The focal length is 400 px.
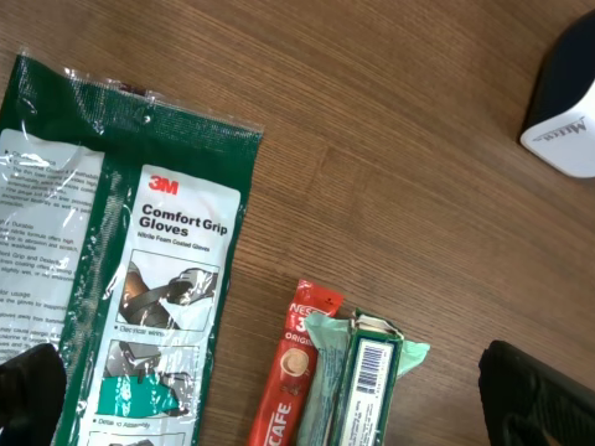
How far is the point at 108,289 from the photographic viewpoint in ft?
0.672

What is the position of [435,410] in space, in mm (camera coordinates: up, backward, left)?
(-140, -304, -103)

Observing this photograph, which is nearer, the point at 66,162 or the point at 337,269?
the point at 66,162

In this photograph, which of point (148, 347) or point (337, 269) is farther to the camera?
point (337, 269)

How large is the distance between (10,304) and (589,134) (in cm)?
39.5

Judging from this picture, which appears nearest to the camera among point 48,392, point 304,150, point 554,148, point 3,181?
point 48,392

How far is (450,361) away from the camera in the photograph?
12.25 inches

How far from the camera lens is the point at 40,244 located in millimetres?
195

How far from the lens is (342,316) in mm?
278

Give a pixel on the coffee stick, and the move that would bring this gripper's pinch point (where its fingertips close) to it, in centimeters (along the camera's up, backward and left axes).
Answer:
(291, 379), offset (-6.4, -15.6, -0.3)

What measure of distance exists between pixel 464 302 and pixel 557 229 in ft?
0.403

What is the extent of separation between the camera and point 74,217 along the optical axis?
0.662ft

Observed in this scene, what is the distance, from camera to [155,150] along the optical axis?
0.742 ft

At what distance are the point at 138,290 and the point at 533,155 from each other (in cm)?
33.8

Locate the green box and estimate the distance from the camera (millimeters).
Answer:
(361, 384), 205 millimeters

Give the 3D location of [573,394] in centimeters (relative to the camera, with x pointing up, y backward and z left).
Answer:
(-3.0, -7.2, -4.8)

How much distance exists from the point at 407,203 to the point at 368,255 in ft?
0.167

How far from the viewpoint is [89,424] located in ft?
0.652

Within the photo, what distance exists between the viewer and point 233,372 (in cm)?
24.5
